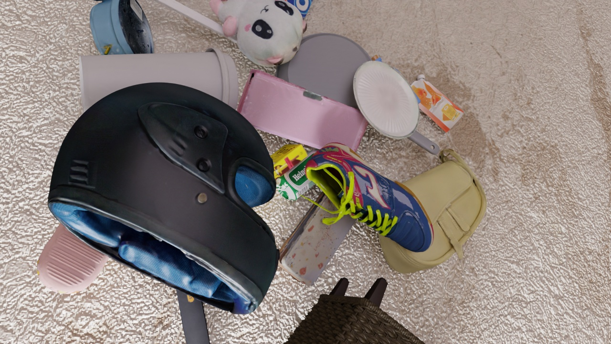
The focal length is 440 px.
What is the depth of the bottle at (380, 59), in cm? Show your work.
Opposite edges: (373, 55), (420, 100)
Physical size across the view ≈ 13.0 cm
Apparent size = √((420 − 373)² + (100 − 55)²) = 65 px
Distance = focal length × physical size / apparent size = 440 × 13.0 / 65 = 88.0 cm
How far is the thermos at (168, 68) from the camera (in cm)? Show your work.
Opposite edges: (80, 80), (238, 77)
Physical size across the view ≈ 24.9 cm
Apparent size = √((238 − 80)² + (80 − 77)²) = 158 px
Distance = focal length × physical size / apparent size = 440 × 24.9 / 158 = 69.3 cm
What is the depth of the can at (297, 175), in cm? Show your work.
Opposite edges: (276, 182), (314, 152)
Physical size across the view ≈ 8.7 cm
Apparent size = √((314 − 276)² + (182 − 152)²) = 48 px
Distance = focal length × physical size / apparent size = 440 × 8.7 / 48 = 79.7 cm
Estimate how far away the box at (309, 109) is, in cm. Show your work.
Opposite edges: (242, 92), (361, 140)
Physical size across the view ≈ 21.8 cm
Apparent size = √((361 − 242)² + (140 − 92)²) = 128 px
Distance = focal length × physical size / apparent size = 440 × 21.8 / 128 = 74.9 cm
